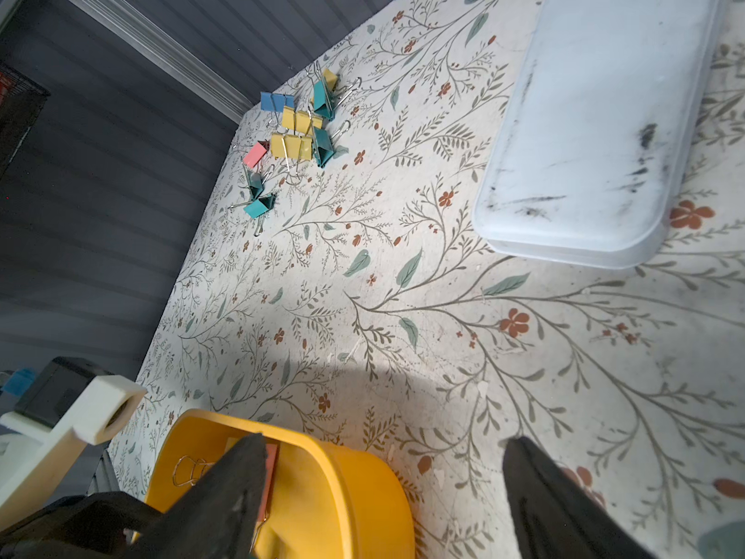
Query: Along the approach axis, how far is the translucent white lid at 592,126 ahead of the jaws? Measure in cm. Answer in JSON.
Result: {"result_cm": 10.6}
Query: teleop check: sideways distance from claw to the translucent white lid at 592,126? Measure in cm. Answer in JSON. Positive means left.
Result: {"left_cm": -10.0}
